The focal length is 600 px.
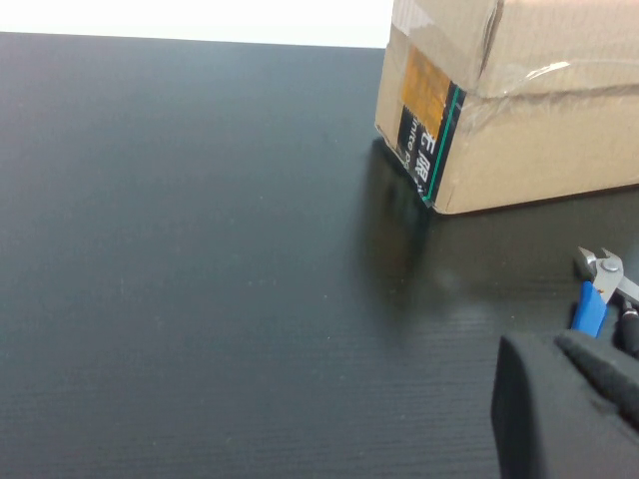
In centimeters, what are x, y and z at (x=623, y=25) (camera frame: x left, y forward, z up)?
(-15.6, 30.7, 11.3)

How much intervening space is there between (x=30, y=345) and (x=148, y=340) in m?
0.055

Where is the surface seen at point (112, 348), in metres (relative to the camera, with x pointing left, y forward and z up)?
(0.098, 0.292, -0.049)

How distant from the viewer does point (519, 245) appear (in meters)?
0.363

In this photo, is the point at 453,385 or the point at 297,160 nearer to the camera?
the point at 453,385

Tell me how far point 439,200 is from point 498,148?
0.048 metres

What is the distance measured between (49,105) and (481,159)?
0.334 meters

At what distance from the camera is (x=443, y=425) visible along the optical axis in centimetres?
26.7

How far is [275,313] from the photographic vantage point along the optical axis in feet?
1.031

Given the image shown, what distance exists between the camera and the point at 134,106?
0.479 m

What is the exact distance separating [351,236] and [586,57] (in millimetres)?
158

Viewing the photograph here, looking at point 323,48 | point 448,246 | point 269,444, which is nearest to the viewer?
point 269,444

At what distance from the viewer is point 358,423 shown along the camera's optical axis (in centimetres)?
26.7

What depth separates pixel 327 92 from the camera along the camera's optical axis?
0.510 metres

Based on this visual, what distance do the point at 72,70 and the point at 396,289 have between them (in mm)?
366

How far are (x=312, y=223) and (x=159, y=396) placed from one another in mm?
147

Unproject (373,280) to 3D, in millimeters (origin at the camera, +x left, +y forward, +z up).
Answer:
(-33, 336, -19)

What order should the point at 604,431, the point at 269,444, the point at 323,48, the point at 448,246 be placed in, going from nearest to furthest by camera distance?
the point at 604,431 → the point at 269,444 → the point at 448,246 → the point at 323,48

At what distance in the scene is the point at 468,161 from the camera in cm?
35.2

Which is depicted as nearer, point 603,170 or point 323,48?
point 603,170

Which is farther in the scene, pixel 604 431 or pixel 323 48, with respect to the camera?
pixel 323 48

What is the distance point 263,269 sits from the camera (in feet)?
1.113

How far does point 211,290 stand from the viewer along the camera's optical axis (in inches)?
12.78
